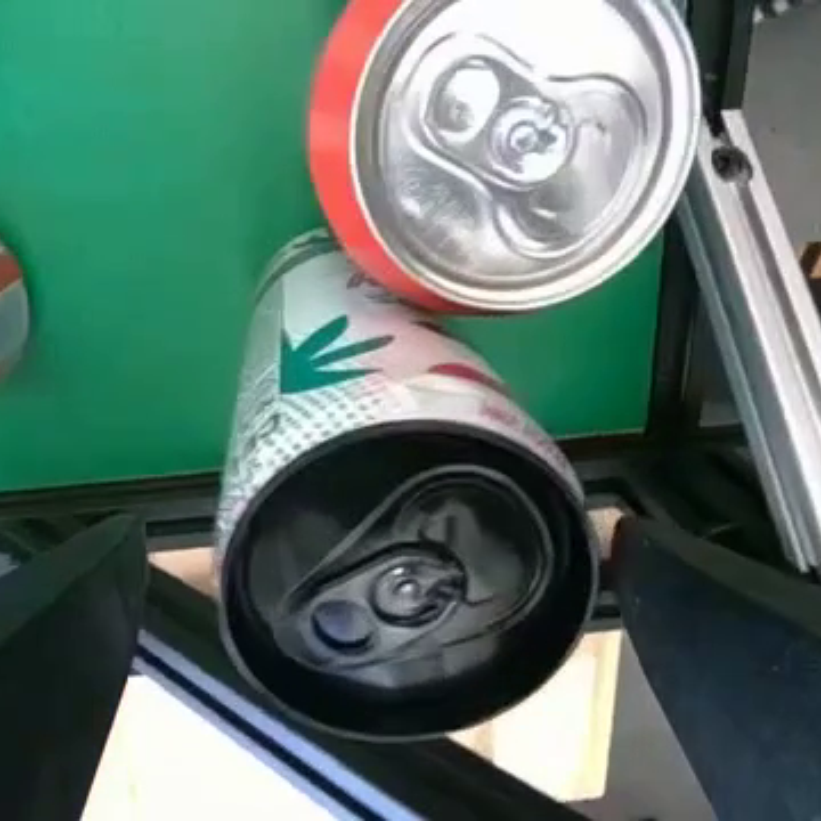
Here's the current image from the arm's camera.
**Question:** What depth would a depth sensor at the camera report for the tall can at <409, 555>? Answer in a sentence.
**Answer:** Looking through the camera, the tall can at <409, 555> is about 0.115 meters away.

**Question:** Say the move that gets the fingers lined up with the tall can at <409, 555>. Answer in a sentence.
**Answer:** Lining up the fingers on the tall can at <409, 555> means moving them 0.004 meters to the right and 0.004 meters down.

